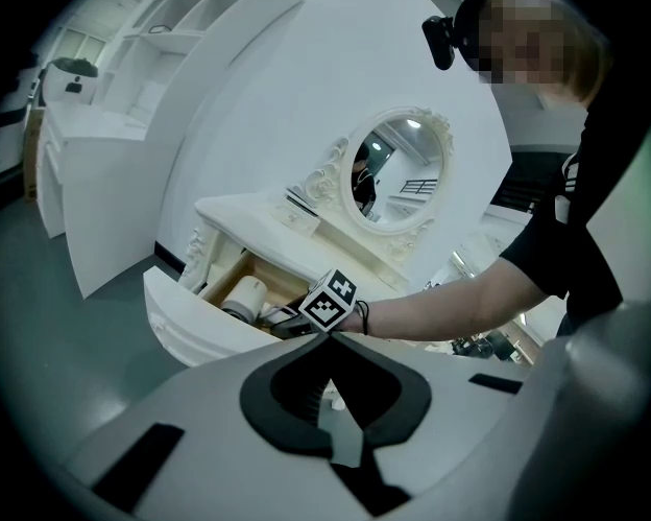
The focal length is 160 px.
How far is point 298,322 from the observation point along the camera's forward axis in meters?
0.29

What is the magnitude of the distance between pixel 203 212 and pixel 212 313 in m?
0.25

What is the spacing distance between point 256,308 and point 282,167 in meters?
0.62

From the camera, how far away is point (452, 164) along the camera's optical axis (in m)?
0.62

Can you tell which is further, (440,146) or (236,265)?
(440,146)

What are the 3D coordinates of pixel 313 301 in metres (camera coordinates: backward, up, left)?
(-0.246, -0.065, 0.019)

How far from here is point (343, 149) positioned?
0.60 metres

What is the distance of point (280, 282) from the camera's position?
1.566 feet

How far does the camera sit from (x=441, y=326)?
0.682 feet

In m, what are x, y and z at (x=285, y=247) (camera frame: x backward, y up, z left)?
(-0.391, 0.032, 0.102)

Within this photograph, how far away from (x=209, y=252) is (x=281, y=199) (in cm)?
28.3

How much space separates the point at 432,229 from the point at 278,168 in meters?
0.86

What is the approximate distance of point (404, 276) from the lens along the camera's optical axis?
76.0 cm

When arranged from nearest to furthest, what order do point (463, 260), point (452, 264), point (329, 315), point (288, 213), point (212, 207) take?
point (329, 315)
point (212, 207)
point (288, 213)
point (463, 260)
point (452, 264)

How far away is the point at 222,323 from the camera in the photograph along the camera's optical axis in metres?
0.17

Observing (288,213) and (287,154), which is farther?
(287,154)

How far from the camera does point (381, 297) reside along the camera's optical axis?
565 mm
